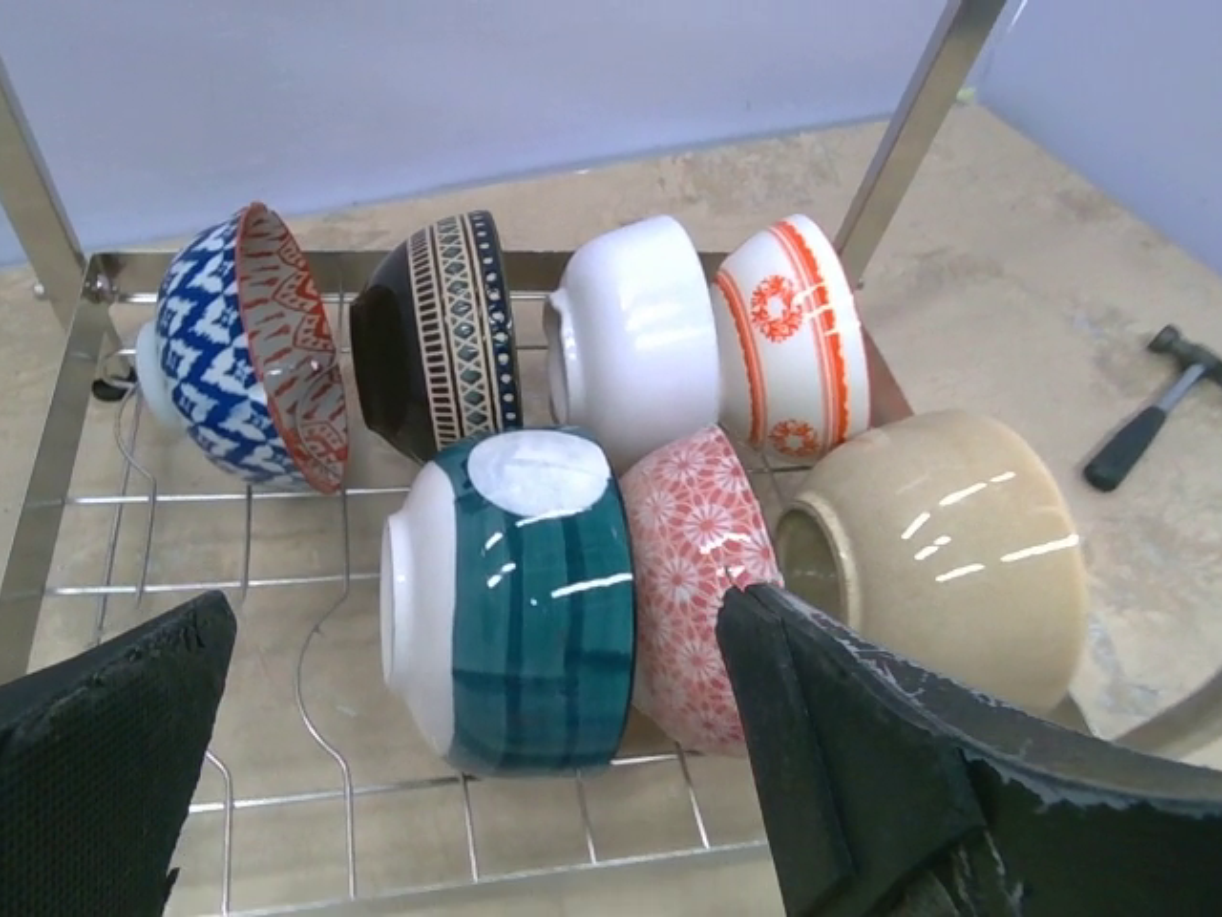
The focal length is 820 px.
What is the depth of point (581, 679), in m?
0.22
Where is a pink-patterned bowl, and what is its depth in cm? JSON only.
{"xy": [699, 535], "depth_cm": 23.6}
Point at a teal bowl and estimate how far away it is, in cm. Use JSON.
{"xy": [508, 568], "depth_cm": 21.7}
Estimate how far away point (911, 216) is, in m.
0.60
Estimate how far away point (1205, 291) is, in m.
0.58
